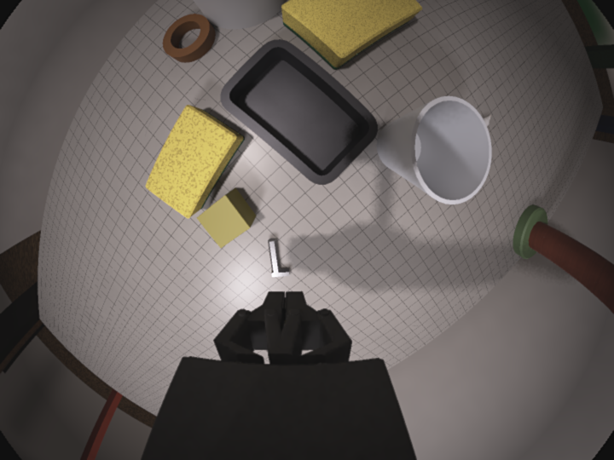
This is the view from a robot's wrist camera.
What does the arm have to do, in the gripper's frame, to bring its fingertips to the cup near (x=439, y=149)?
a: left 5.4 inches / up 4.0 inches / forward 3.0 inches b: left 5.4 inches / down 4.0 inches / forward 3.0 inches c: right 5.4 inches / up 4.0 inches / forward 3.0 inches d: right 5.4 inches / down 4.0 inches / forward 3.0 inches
c: right 5.4 inches / up 4.0 inches / forward 3.0 inches
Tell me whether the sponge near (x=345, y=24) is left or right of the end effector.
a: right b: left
a: right
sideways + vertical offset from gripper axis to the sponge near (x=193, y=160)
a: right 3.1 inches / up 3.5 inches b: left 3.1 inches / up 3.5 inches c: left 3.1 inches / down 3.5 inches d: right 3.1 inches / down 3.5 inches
b: left 3.1 inches / up 3.5 inches
